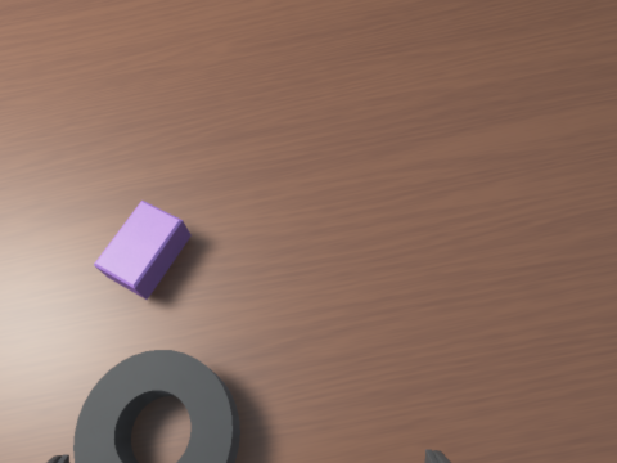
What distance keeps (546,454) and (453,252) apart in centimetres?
9.2

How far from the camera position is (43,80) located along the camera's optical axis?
12.08 inches

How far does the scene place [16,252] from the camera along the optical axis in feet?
0.826

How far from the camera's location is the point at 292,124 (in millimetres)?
282

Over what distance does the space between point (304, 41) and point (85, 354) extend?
0.225 metres

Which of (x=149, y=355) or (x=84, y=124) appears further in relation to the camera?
(x=84, y=124)

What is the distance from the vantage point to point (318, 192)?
26.1cm

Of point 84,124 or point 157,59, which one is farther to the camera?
point 157,59

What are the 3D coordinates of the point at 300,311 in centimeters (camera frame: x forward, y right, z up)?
(23.2, -0.4, -3.8)

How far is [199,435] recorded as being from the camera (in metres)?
0.192

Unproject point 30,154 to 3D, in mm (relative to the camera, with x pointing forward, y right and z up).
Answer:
(280, -168, 46)

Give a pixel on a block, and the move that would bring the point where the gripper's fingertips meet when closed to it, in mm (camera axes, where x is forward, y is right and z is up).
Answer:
(143, 250), offset (90, -62, 57)

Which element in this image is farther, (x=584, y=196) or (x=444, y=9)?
(x=444, y=9)

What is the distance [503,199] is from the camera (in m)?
0.255

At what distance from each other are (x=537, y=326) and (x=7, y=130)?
316 millimetres

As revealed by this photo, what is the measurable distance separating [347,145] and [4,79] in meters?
0.234

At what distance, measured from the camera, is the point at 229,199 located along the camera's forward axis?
10.28 inches

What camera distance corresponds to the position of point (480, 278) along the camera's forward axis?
23.7 cm
